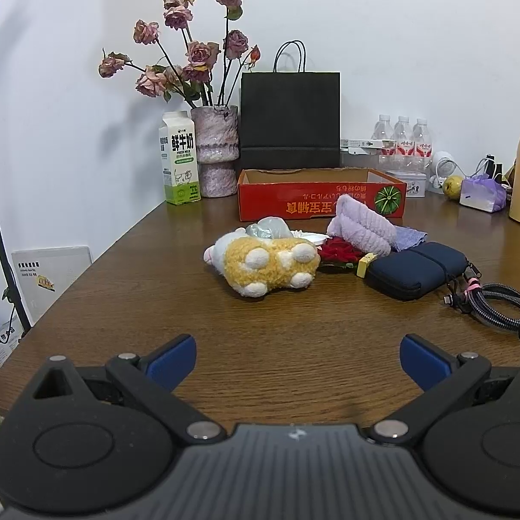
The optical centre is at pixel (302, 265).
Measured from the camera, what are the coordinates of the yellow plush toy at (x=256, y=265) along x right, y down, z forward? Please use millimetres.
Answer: (-41, 7, 307)
